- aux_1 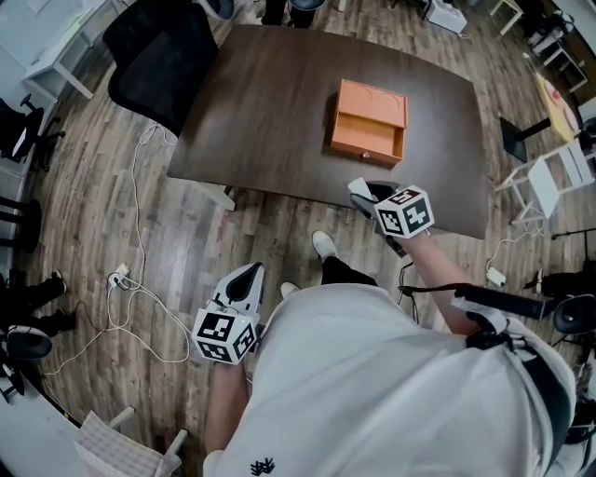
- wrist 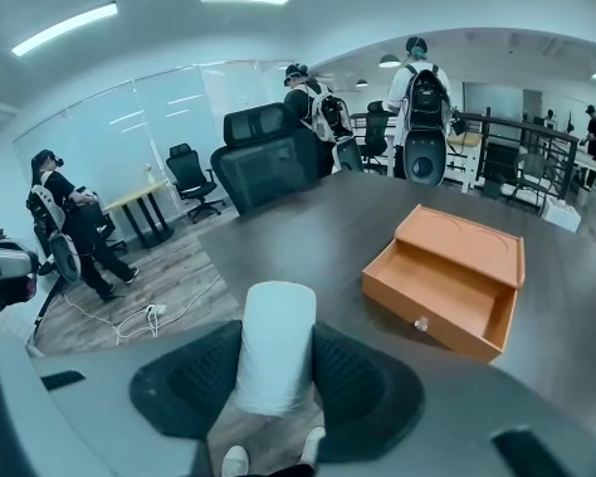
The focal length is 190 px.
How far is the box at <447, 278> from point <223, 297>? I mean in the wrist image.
Estimated: 1.41 m.
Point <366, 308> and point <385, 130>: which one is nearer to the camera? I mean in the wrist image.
Point <366, 308> is closer.
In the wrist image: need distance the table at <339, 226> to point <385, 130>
Estimated: 2.98 m.
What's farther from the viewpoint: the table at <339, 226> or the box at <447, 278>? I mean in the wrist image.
My answer is the table.
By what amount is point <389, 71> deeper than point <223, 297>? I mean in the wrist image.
I'd say 2.31 m.
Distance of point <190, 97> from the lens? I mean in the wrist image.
Looks like 2.37 m.
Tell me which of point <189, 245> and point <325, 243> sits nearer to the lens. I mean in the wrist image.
Point <325, 243>.
